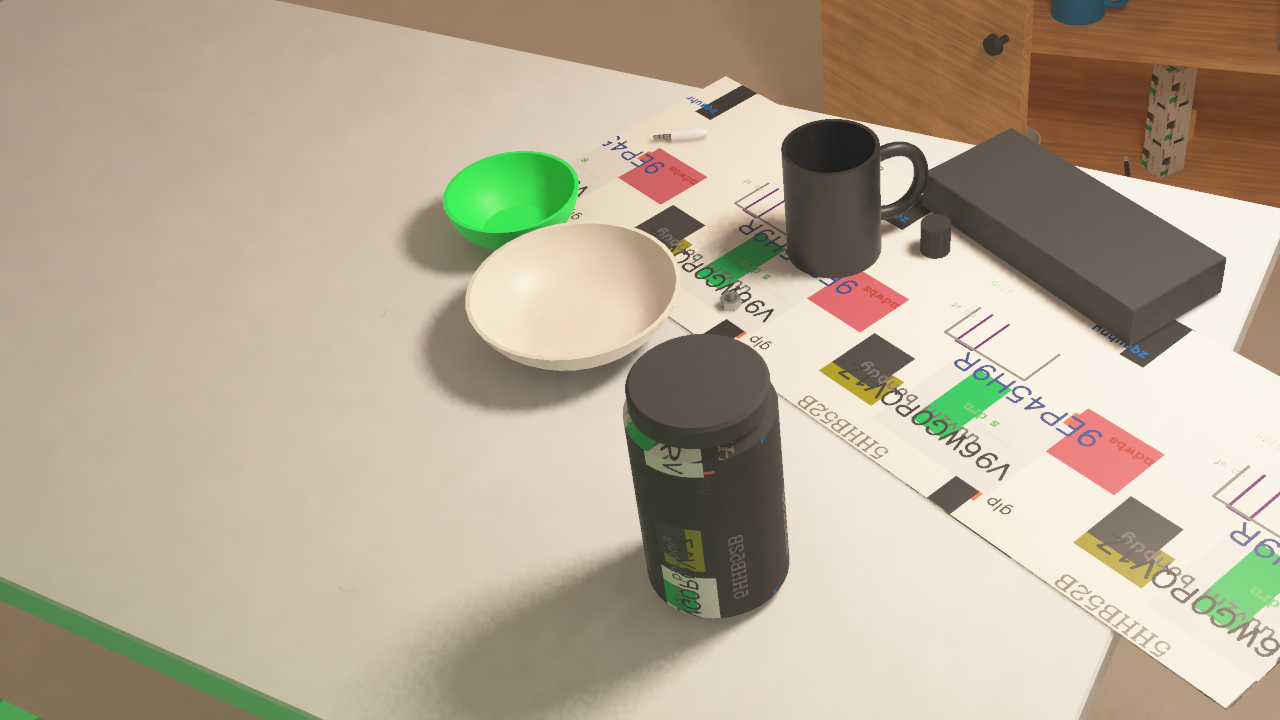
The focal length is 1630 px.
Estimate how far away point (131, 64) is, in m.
1.449
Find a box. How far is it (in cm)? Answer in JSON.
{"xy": [1074, 235], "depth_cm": 108.0}
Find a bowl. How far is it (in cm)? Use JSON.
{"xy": [510, 196], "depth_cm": 121.9}
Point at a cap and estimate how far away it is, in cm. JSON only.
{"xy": [935, 236], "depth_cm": 111.2}
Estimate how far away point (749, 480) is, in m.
0.843
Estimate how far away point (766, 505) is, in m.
0.865
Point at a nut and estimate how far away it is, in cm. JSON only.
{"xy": [732, 298], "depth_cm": 111.3}
